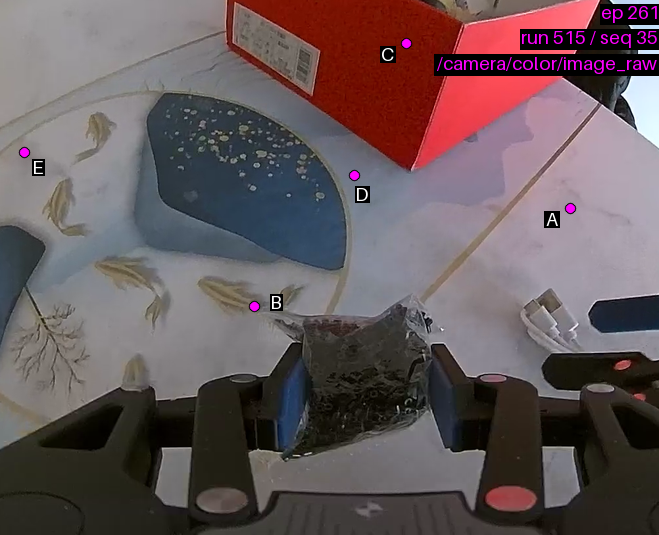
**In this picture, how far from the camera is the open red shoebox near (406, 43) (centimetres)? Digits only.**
26.1

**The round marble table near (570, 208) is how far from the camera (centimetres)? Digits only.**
32.2

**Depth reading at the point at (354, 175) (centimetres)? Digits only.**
30.7

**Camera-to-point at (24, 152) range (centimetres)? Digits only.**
28.0

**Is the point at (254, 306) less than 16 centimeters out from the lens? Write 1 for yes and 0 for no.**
0

